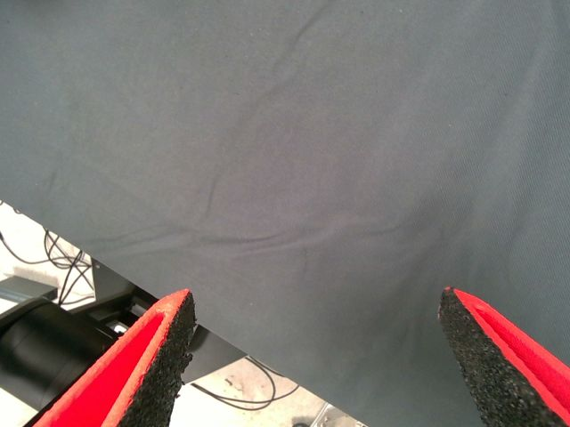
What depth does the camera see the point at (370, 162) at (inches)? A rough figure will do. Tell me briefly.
8 inches from the camera.
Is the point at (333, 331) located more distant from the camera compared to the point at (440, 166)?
Yes
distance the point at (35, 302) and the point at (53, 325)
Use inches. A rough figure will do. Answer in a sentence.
That's roughly 2 inches.
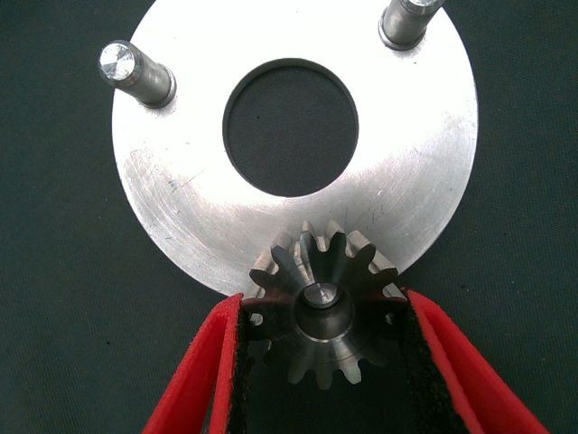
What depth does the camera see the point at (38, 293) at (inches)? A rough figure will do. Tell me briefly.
6 inches from the camera.
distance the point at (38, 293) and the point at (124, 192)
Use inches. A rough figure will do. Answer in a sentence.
That's roughly 2 inches.
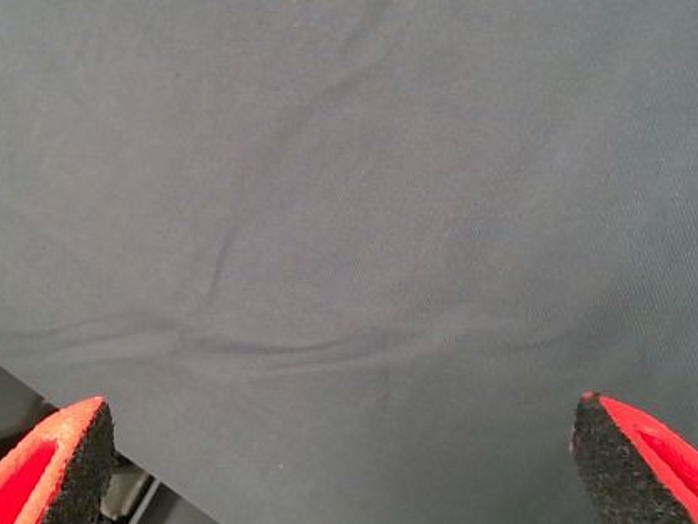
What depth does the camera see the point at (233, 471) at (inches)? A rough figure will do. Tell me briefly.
10 inches from the camera.
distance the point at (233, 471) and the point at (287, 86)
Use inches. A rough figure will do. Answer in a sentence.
That's roughly 6 inches.
